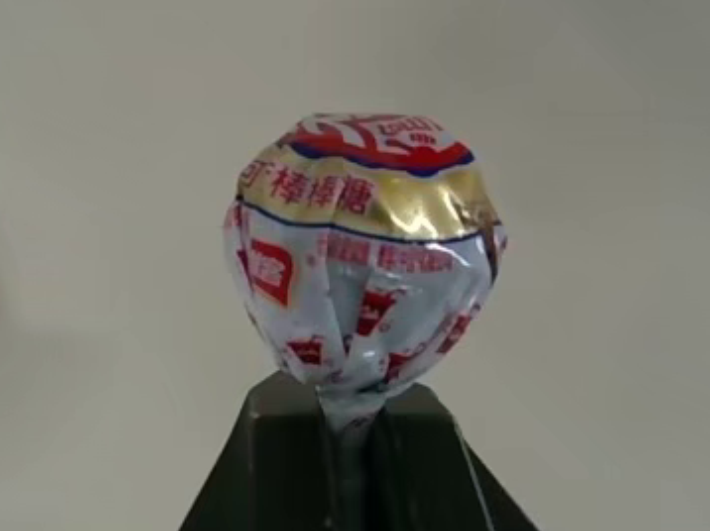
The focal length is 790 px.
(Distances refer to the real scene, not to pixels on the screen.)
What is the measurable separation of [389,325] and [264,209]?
0.017 meters

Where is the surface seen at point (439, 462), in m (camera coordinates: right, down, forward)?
(0.008, 0.019, 0.076)

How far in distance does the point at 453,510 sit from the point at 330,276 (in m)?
0.024

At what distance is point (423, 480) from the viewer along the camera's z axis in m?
0.073

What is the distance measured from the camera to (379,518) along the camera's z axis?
0.244 ft

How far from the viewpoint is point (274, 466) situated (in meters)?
0.071

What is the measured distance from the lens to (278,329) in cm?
7.8

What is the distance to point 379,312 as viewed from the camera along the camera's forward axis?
0.248ft

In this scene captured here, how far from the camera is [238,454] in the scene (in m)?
0.073

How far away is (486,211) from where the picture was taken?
81 millimetres

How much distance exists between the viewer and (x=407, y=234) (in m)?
0.074

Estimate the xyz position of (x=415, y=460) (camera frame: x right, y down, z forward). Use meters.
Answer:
(0.006, 0.019, 0.075)

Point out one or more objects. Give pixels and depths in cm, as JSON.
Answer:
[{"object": "silver-pink lollipop", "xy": [365, 274], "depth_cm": 7.5}]
